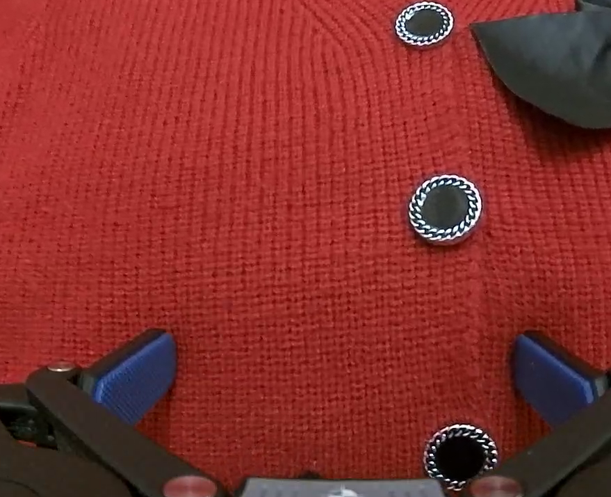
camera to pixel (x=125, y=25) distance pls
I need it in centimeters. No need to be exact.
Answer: 19 cm
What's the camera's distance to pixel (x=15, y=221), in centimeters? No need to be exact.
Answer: 16 cm
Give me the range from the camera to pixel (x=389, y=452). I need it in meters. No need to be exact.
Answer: 0.14 m
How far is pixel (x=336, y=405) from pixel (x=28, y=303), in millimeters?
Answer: 104 mm
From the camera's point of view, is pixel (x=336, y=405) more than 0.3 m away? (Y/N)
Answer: N
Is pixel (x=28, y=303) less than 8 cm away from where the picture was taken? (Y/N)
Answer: N
